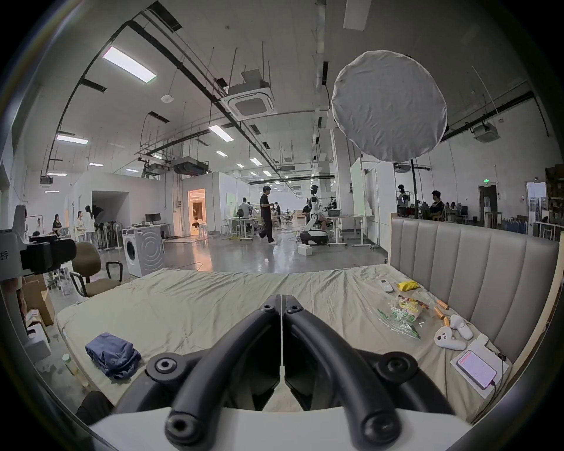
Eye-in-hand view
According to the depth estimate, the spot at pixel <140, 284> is 88 cm from the camera.
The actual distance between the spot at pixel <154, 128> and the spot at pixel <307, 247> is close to 803 cm.
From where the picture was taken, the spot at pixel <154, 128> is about 515 cm away.
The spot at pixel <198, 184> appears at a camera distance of 721 cm.
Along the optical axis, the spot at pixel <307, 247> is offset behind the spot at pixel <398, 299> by 286 cm.
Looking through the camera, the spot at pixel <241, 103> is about 282 cm away.
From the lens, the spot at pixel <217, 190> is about 712 cm away.
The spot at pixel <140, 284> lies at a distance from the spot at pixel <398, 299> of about 157 cm.
